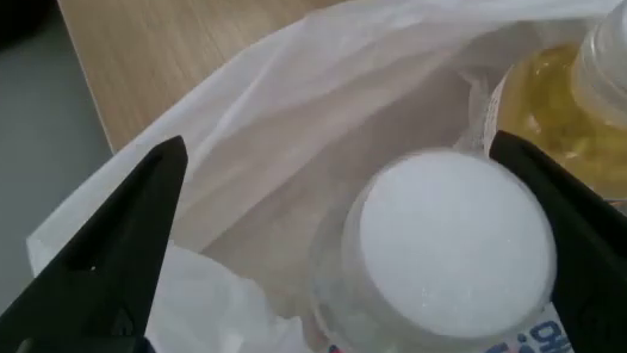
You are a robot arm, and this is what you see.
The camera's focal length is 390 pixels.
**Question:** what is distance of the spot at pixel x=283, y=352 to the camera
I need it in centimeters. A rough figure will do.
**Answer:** about 16 cm

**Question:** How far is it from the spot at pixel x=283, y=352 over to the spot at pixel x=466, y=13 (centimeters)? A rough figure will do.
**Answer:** about 18 cm

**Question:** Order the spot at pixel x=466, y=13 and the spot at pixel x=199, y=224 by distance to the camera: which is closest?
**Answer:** the spot at pixel x=466, y=13

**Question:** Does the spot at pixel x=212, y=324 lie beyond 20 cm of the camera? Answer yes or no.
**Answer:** no

